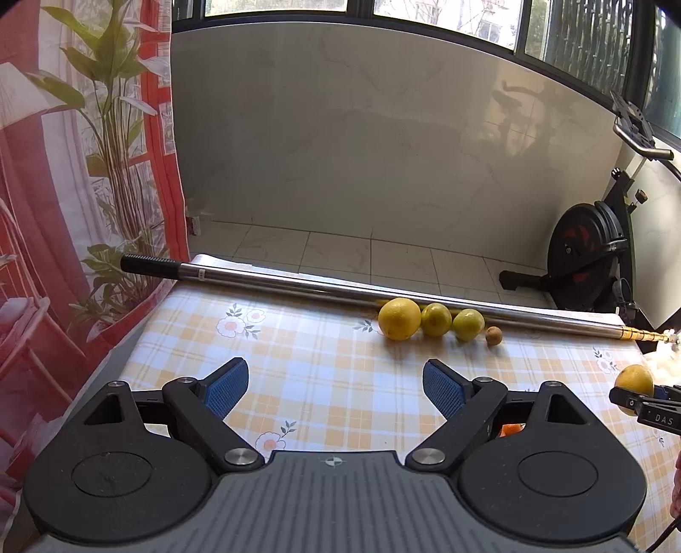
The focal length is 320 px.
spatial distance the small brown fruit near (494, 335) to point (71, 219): 31.8 inches
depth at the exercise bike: 38.9 inches
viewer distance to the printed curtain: 18.7 inches
